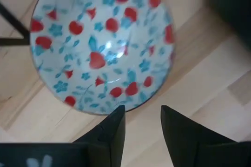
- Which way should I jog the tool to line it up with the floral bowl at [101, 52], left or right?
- left
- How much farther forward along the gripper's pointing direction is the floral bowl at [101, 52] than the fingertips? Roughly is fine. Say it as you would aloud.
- seven centimetres
